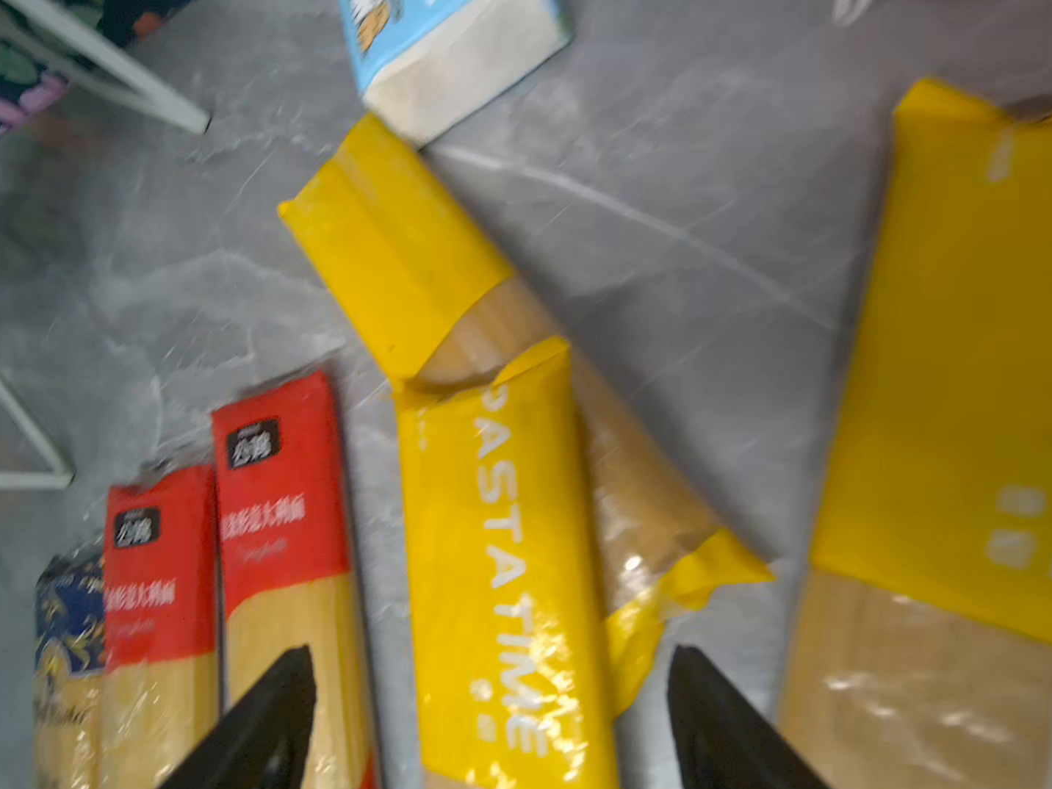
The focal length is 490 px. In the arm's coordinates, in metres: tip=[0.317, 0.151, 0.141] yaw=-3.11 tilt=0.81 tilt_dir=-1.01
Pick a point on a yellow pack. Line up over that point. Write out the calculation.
Yellow pack: pixel (506, 612)
Going straight down, the gripper lands at: (608, 591)
Offset right in the picture: about -0.035 m
Offset up in the picture: about -0.008 m
Picture right, in the arm's axes = (cos(yaw), sin(yaw)) = (cos(-3.11), sin(-3.11)) = (-1.000, -0.032)
Picture up, in the arm's axes = (-sin(yaw), cos(yaw)) = (0.032, -1.000)
Move = offset right * picture right + offset up * picture up = -0.035 * (-1.000, -0.032) + (-0.008) * (0.032, -1.000) = (0.035, 0.009) m
New position = tip + move = (0.317, 0.151) + (0.035, 0.009) = (0.352, 0.160) m
Distance to move = sqrt(0.035^2 + 0.009^2) = 0.036 m
Lined up before moving (within 0.02 m)? 0.036 >= 0.02, so no
